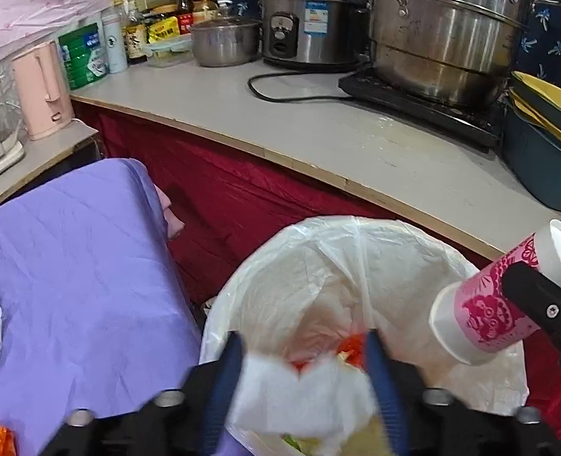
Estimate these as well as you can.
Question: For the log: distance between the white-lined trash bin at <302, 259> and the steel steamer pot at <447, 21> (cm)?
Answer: I get 38.9cm.

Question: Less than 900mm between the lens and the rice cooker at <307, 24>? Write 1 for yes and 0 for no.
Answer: 1

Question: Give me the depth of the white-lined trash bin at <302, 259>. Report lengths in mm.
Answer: I'd say 307mm.

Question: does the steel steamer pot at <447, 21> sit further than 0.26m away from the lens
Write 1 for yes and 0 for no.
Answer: 1

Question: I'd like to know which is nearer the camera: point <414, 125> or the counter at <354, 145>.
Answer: It looks like the counter at <354, 145> is nearer.

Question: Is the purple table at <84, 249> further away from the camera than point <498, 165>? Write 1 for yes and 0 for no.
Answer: 0

